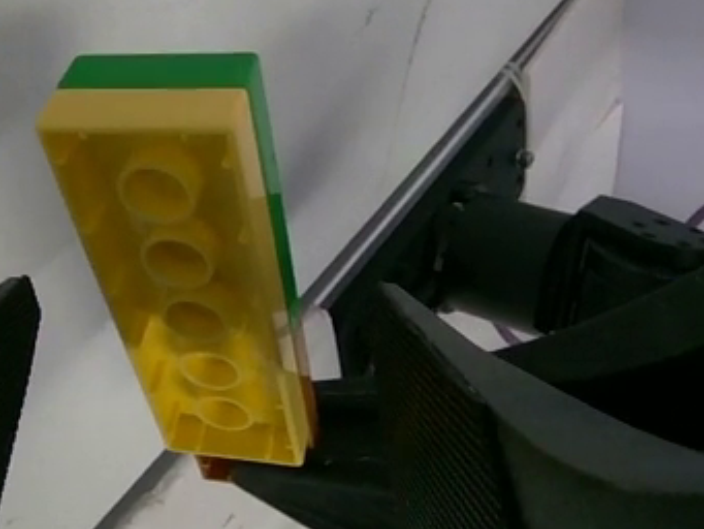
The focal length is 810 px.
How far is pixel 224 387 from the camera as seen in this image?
165 millimetres

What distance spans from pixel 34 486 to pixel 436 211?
239 mm

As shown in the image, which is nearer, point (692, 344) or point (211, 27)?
point (692, 344)

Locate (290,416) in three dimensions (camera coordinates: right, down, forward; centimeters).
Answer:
(-1.3, 3.1, 16.9)

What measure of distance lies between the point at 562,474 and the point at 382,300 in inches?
2.88

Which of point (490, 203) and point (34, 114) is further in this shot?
point (490, 203)

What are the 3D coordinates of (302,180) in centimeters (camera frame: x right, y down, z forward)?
(-2.0, -3.3, 31.5)

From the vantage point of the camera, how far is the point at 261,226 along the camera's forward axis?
13.3 centimetres

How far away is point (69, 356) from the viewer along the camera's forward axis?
232 millimetres

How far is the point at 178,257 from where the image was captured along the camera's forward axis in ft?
0.453

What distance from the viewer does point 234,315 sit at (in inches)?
5.81

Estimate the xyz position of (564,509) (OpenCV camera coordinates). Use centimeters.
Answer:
(1.6, 1.9, 6.7)

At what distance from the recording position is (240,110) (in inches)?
4.69

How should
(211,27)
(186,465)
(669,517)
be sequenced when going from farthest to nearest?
(186,465) → (211,27) → (669,517)

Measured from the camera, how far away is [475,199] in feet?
1.358

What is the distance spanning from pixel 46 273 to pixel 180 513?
0.124m

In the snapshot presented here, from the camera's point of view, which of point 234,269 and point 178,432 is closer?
point 234,269

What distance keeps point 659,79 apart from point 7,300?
0.599 meters

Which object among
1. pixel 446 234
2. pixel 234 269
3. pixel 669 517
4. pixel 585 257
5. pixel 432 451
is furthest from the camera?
pixel 446 234

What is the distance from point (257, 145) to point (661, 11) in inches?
21.59

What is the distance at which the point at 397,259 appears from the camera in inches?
15.19

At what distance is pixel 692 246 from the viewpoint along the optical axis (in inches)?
13.15

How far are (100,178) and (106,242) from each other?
14 millimetres
